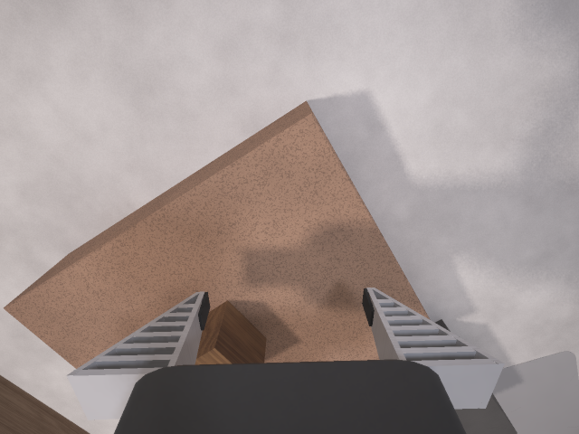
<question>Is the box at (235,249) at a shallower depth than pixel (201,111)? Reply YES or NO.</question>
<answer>YES</answer>
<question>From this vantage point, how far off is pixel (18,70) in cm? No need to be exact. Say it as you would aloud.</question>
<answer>twenty centimetres</answer>
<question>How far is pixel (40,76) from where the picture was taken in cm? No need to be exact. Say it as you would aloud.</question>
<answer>twenty centimetres</answer>
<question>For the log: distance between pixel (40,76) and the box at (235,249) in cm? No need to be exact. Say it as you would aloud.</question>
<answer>sixteen centimetres</answer>
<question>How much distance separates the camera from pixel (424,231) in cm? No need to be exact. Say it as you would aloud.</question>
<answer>twenty-four centimetres</answer>
